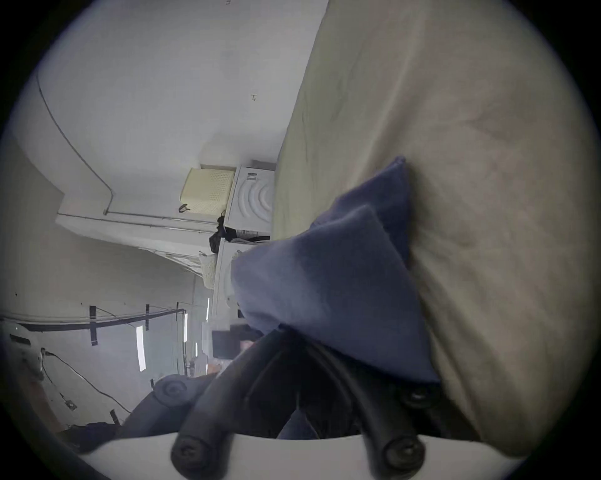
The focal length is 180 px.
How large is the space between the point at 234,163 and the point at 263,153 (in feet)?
1.021

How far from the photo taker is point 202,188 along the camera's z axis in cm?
135.8

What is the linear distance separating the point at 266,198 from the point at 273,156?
0.408m

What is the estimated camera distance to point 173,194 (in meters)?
1.877

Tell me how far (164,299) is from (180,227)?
11.872 ft

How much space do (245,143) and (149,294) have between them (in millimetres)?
4694

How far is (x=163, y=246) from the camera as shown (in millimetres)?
2077

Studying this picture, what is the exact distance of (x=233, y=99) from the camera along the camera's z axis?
84.6 centimetres

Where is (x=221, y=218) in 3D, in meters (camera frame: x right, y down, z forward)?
(-0.633, -0.175, 1.334)

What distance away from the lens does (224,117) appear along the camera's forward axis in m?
0.974

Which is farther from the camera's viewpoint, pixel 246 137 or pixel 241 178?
pixel 241 178

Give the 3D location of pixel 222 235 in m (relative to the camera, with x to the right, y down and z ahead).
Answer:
(-0.558, -0.037, 1.198)

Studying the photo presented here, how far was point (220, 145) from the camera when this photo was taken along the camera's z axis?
4.048 ft

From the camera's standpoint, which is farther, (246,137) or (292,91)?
(246,137)

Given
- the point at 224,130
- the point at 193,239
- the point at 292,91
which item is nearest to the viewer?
the point at 292,91

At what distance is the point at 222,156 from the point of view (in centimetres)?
137.0

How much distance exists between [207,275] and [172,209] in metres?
1.323

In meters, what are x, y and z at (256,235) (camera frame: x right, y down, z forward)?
(-0.315, -0.032, 1.236)

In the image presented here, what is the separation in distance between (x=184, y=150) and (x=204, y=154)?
197 millimetres

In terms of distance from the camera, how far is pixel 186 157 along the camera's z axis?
4.341 ft

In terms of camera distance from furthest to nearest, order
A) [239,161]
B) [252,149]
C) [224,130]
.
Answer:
[239,161], [252,149], [224,130]

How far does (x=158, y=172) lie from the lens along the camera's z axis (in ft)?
4.791

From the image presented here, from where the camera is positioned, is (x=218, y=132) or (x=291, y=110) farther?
(x=218, y=132)
